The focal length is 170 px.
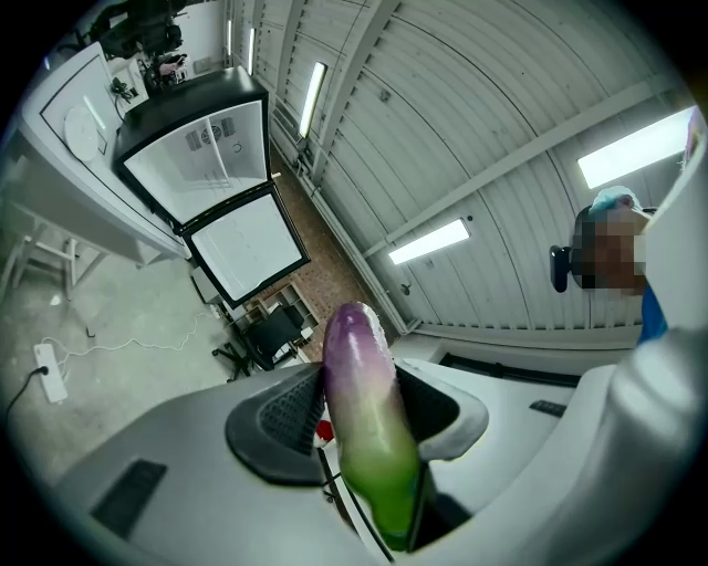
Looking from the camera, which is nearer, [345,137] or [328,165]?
[345,137]

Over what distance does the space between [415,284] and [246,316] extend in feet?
9.428

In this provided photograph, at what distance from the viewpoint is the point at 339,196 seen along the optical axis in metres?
3.092

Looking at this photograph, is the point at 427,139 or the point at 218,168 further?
the point at 427,139

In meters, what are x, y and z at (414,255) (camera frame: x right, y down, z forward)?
(0.722, -0.307, 2.004)

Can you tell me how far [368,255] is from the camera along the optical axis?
124.98 inches

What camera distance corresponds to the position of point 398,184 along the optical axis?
196.6cm

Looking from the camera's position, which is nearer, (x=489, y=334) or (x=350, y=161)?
(x=489, y=334)

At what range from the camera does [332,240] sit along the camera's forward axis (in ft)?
10.950

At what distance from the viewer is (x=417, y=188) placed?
5.923ft

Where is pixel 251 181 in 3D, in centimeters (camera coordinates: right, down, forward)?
(-46.2, -43.8, 60.6)

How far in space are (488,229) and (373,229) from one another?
1872 millimetres

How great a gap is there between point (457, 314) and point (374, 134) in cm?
289.2

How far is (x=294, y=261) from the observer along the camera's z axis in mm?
799

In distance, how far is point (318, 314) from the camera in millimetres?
3001

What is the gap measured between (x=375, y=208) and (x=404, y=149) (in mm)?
1051

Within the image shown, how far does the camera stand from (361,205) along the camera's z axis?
277.0cm

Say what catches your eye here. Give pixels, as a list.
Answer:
- white power strip (45, 357)
